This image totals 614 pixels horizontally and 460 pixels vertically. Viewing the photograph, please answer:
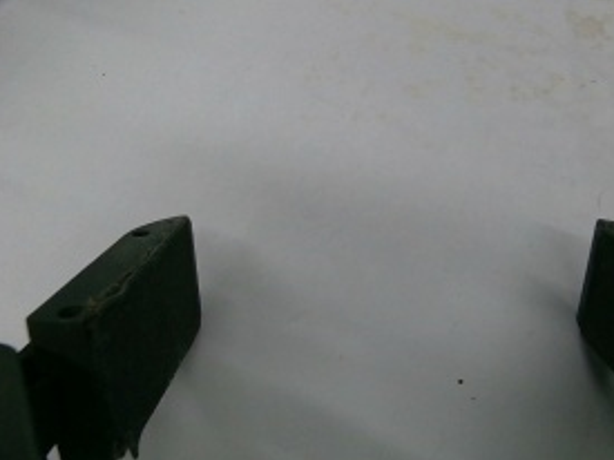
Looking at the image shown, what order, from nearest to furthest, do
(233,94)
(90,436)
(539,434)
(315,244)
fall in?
1. (90,436)
2. (539,434)
3. (315,244)
4. (233,94)

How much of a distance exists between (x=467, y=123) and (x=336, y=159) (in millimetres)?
36

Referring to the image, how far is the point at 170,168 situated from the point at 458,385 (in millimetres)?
87

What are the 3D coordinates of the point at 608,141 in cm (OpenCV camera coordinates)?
(7.8, -2.3, 11.9)

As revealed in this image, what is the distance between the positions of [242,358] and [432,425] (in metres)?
0.041

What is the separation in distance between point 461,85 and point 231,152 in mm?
65

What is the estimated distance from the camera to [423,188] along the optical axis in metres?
0.118

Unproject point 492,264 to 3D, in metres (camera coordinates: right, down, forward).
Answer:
(0.042, 0.008, 0.108)

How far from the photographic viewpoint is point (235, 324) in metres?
0.108

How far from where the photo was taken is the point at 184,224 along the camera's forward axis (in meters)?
0.091

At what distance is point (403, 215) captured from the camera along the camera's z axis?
11.5cm

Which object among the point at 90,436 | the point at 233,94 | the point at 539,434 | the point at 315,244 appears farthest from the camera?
the point at 233,94

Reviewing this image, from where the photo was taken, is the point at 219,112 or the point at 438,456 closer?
the point at 438,456

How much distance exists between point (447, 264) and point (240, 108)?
69mm

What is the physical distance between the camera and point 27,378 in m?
0.065

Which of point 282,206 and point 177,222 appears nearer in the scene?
point 177,222

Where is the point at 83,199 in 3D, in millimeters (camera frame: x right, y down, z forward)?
(-55, -8, 126)

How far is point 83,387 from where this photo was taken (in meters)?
0.065

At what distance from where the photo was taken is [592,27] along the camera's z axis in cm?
13.8

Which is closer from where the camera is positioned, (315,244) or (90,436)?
(90,436)

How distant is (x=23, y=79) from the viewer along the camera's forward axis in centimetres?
14.5

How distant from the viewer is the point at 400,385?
0.324ft

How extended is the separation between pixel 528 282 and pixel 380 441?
0.155ft
